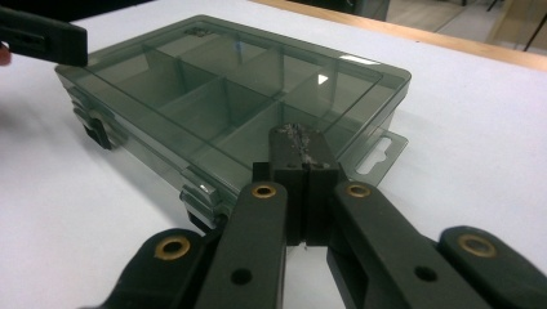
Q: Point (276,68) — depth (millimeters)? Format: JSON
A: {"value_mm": 221}
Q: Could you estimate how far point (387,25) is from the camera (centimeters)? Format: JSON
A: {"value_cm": 41.5}
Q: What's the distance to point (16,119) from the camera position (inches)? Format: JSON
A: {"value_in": 9.1}
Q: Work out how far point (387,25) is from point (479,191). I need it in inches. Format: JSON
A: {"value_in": 13.2}
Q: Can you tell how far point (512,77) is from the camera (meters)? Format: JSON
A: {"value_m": 0.252}
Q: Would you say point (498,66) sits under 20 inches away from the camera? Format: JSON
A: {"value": true}
